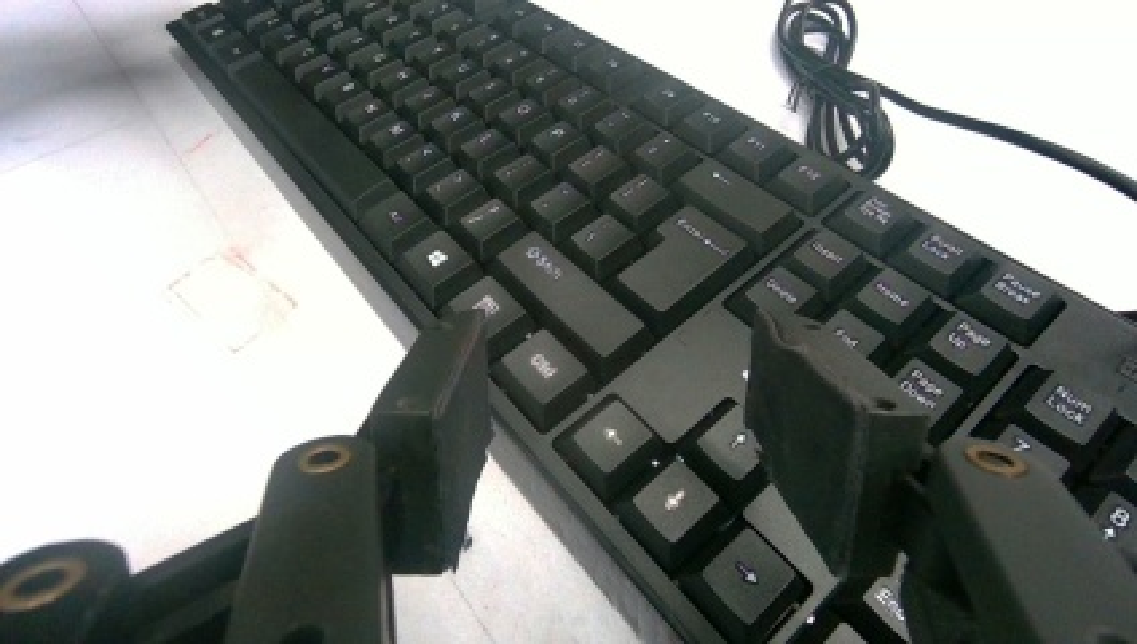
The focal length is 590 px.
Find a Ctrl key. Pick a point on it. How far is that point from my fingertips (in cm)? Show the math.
Where the fingertips would meet: at (613, 355), depth ≈ 11.2 cm
Ctrl key: at (543, 377), depth ≈ 13.9 cm
Forward = object depth - fingertip depth = 13.9 - 11.2 = 2.7 cm
Right of the fingertips ≈ -1.5 cm
Down from the fingertips ≈ 0.7 cm
Total distance = √(forward² + right² + down²) = √(2.7² + (-1.5)² + 0.7²) = 3.2 cm
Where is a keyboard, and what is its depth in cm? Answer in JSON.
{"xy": [545, 191], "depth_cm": 17.9}
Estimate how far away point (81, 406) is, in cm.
16.5
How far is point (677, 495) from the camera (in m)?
0.120
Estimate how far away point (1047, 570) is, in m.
0.049
